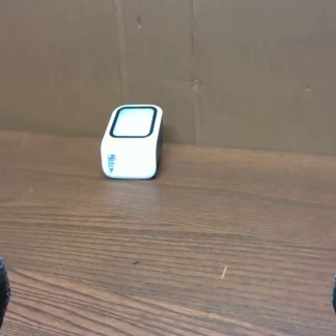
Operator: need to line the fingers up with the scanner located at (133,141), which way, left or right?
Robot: Left!
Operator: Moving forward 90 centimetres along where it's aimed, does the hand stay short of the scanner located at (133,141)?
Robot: no
